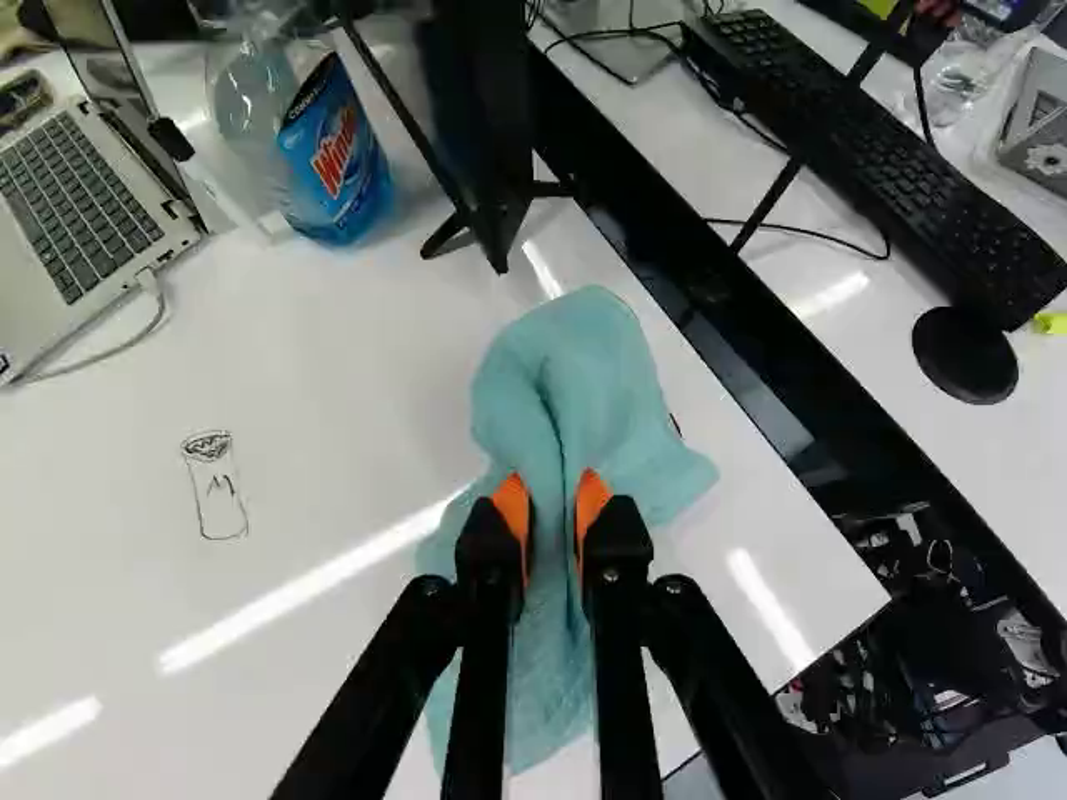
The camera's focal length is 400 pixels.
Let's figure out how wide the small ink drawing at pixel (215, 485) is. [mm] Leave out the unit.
33
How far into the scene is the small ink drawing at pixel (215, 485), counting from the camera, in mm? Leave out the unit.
299
